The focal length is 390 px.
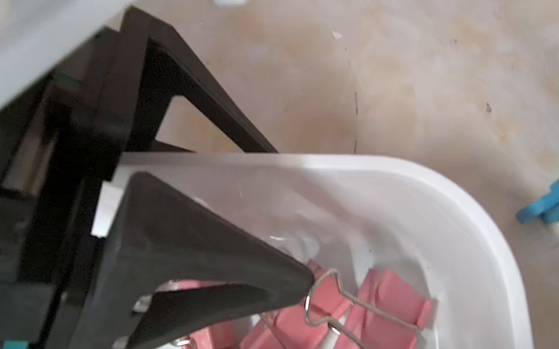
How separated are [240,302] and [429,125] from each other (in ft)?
0.473

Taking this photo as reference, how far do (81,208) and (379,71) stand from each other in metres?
0.185

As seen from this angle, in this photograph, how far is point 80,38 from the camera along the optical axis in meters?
0.085

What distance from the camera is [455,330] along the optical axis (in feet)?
0.559

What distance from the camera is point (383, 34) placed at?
246mm

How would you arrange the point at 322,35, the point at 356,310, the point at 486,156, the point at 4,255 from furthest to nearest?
the point at 322,35, the point at 486,156, the point at 356,310, the point at 4,255

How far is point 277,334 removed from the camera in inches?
6.85

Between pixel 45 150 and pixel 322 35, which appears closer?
pixel 45 150

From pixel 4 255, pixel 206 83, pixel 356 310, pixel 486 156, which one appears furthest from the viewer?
pixel 486 156

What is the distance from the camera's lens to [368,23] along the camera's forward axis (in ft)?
0.824

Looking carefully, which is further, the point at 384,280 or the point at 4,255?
the point at 384,280

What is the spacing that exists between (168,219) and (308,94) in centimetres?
15.9

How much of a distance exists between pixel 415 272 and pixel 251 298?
0.090m

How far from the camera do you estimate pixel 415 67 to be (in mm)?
234

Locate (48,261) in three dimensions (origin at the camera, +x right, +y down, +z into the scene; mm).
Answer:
(-53, 19, 93)

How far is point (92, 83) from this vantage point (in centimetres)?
11.2

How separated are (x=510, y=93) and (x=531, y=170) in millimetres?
44

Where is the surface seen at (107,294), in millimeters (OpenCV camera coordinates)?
(-40, 26, 93)

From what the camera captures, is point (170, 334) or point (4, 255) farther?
point (170, 334)

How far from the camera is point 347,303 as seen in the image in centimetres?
18.1

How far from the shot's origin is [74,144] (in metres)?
0.107

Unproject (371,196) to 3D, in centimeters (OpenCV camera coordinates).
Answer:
(3.8, 0.9, 15.7)

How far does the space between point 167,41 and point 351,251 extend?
0.121 m
